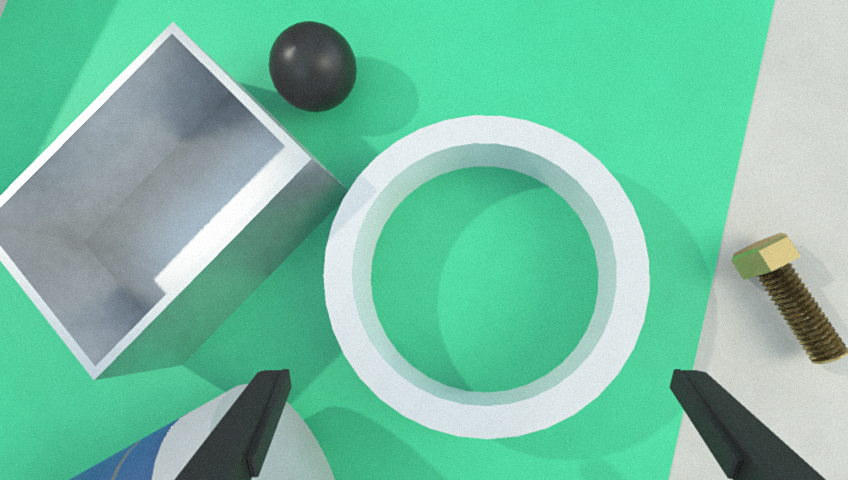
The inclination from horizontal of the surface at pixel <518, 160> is 90 degrees.
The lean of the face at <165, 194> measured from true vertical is 90 degrees.
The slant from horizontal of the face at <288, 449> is 90 degrees.
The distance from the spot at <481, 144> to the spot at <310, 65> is 0.059 meters.
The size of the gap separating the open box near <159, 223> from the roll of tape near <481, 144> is 0.008 meters.
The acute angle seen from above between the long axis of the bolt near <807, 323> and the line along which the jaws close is 63 degrees.
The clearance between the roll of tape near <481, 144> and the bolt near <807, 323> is 0.029 meters.
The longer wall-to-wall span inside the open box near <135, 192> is 0.080 meters.
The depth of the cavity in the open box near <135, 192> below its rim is 0.037 meters.
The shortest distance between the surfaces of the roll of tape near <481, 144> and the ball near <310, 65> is 0.029 meters.
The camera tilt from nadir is 11 degrees.
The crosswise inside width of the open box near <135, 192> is 0.058 meters.
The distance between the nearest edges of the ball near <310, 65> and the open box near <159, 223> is 0.007 meters.
